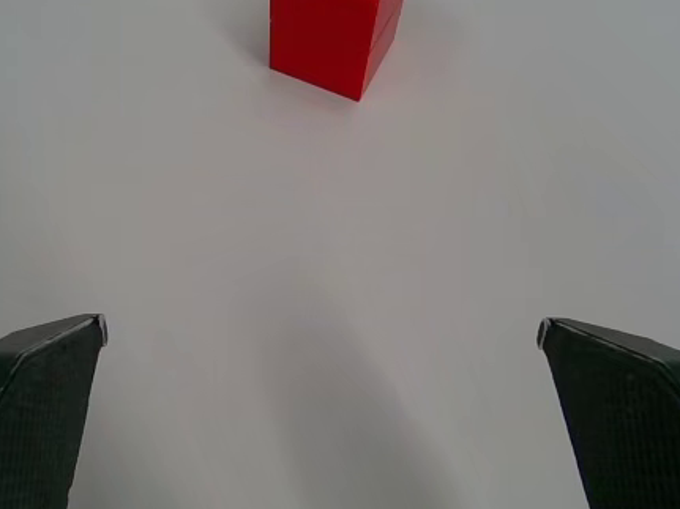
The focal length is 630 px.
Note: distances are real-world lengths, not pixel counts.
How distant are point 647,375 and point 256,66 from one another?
0.493 feet

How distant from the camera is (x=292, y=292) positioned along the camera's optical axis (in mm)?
154

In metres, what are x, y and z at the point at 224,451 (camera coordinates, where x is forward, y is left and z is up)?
(0.133, 0.025, -0.043)

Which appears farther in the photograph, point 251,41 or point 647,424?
point 251,41

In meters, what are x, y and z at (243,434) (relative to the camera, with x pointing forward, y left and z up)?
(0.136, 0.021, -0.040)

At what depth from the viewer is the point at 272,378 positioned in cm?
14.3

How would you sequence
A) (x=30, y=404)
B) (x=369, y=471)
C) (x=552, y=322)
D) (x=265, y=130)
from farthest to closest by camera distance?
(x=265, y=130) > (x=369, y=471) > (x=552, y=322) > (x=30, y=404)

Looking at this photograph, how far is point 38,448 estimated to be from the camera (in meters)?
0.070

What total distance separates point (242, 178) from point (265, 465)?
77 mm

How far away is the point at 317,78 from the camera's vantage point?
0.611 ft

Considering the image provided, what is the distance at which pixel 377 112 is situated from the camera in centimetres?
18.7

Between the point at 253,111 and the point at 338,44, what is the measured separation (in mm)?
31

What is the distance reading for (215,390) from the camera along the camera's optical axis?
0.140m

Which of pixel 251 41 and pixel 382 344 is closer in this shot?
pixel 382 344

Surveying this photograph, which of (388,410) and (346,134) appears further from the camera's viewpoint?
(346,134)

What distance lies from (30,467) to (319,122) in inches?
5.31

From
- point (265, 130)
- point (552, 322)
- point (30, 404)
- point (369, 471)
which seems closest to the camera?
point (30, 404)

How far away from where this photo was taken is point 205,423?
0.136 meters

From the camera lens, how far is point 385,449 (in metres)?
0.138

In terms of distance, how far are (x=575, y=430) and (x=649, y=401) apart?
0.020 metres

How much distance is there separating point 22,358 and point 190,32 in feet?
0.499

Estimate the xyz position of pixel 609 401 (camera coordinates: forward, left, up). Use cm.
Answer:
(8.2, -3.5, -1.9)

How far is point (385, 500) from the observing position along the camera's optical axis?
13.2 cm
